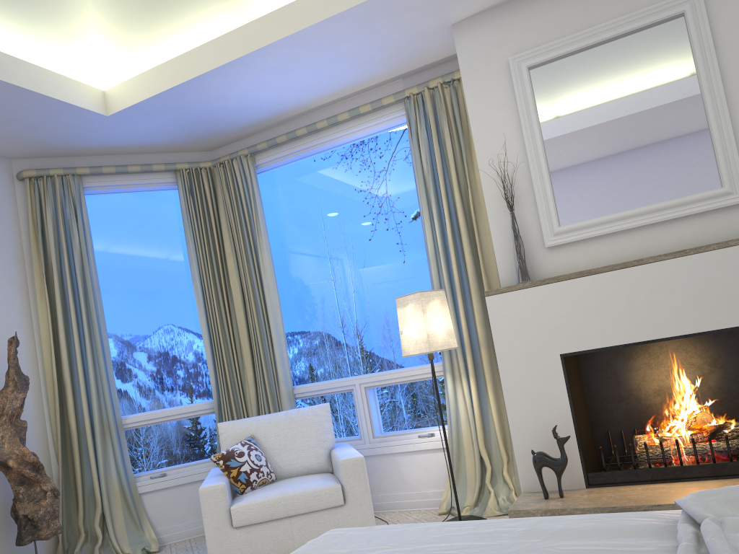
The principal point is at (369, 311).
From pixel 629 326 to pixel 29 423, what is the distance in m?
3.30

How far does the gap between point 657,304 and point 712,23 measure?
1.22 meters

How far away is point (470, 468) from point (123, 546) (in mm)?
2079

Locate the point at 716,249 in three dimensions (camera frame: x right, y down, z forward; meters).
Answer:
(1.44, -0.26, 2.64)

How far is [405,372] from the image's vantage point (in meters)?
3.77

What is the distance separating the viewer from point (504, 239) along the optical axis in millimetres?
3118

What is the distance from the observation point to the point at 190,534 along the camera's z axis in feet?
13.1

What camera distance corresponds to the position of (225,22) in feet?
10.9

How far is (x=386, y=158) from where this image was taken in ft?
12.8

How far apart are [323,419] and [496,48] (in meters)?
2.13

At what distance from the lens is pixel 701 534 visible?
39.7 inches

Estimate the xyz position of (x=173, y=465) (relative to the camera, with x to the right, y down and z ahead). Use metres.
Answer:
(-1.24, 0.98, 4.05)

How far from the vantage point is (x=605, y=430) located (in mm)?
3258

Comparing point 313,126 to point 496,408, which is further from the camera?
point 313,126

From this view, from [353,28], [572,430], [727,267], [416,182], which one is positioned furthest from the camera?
[416,182]

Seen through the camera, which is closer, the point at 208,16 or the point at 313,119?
the point at 208,16

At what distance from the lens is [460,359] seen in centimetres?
352

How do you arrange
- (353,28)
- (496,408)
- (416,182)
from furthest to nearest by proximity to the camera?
(416,182) → (496,408) → (353,28)

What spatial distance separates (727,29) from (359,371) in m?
2.57

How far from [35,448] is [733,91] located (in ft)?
13.2

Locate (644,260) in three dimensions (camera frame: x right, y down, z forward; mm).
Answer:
(1184, -221, 2756)

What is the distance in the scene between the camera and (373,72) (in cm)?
362

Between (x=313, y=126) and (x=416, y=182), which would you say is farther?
(x=313, y=126)
